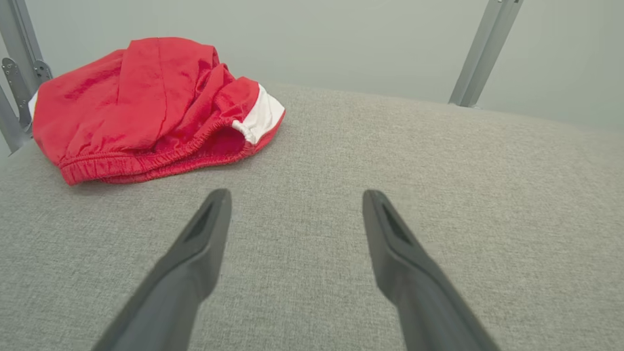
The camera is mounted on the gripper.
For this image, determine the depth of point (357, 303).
about 196mm
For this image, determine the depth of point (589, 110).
about 818mm
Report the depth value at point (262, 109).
about 302mm
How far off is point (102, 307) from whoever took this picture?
about 172mm
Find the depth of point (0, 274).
about 178mm
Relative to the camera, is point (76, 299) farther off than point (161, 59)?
nope
